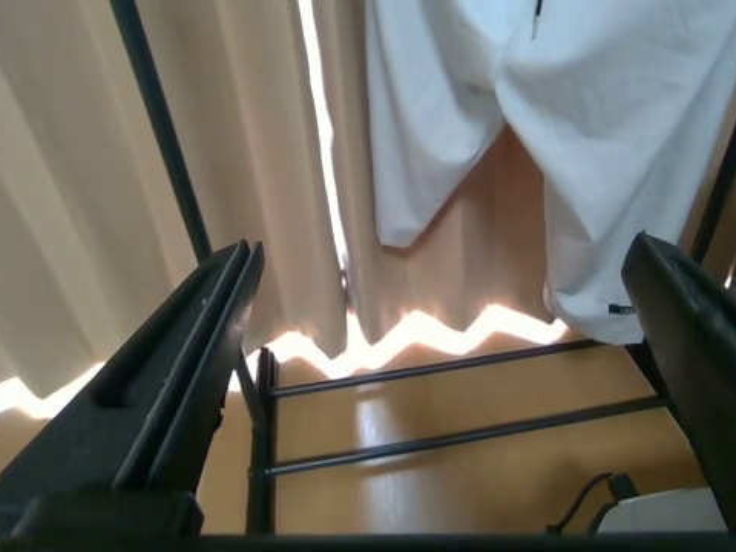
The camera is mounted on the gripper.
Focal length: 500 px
### Depth of the spot at (548, 106) from the viewer, in inches? Just the number.
20.8

### Depth of the spot at (174, 167) from the viewer, in inches? Just the number.
25.1

### Depth of the spot at (364, 290) from the viewer, in inches? Just the number.
36.9

### Depth of the spot at (333, 476) from the viewer, in inches? Just the number.
33.5

### Depth of the spot at (209, 42) from the viewer, in inches? Just the number.
26.4

### Depth of the spot at (647, 117) from the viewer, in inches? Just the number.
18.9

### What depth does the camera see the spot at (425, 59) at, in inches? Just the number.
25.0

